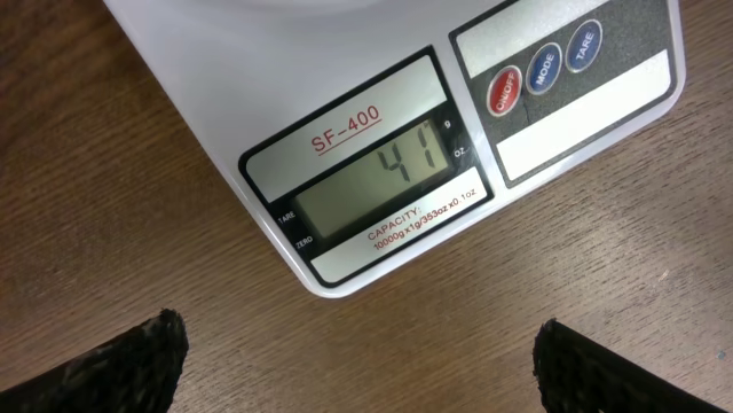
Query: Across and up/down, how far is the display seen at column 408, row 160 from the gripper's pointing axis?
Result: 14 mm right / 33 mm up.
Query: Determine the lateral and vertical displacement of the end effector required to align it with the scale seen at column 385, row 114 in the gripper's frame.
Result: 6 mm right / 47 mm up.
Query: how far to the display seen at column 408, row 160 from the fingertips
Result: 57 mm.
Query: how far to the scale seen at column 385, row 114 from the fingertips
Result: 65 mm.
